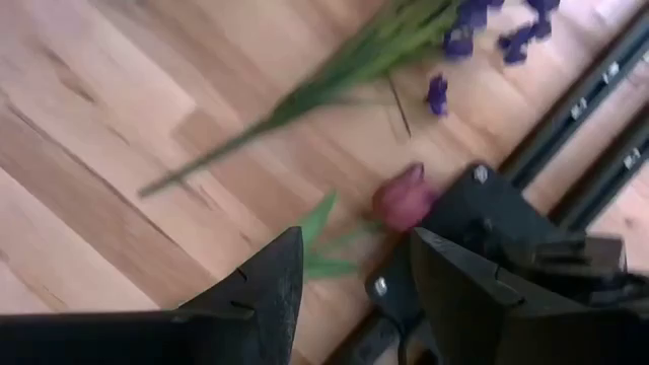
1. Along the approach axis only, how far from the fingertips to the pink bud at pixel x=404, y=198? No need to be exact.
About 112mm.
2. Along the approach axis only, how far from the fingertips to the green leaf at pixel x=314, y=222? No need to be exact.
About 129mm.
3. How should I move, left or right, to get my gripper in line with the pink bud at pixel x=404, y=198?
Right.
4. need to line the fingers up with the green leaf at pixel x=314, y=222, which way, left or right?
Left.
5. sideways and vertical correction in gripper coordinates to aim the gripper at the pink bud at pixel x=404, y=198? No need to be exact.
Right by 40mm, down by 34mm.
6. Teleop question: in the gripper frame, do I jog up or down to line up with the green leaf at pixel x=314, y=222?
Down.
